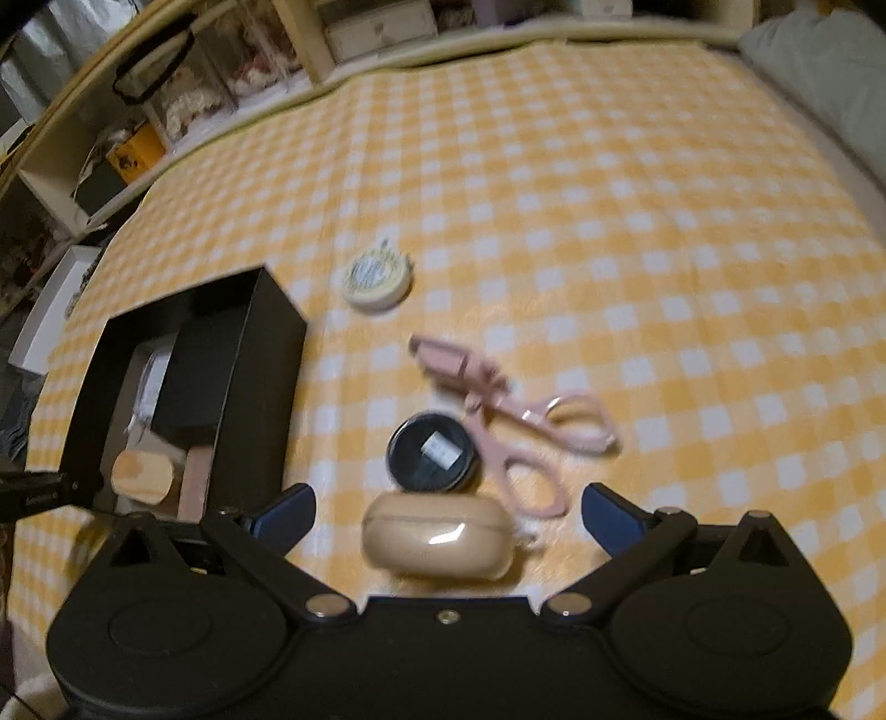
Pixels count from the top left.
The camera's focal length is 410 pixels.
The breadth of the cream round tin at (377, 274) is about 0.054 m.
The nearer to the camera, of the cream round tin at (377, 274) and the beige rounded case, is the beige rounded case.
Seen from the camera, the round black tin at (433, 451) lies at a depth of 0.217 m.
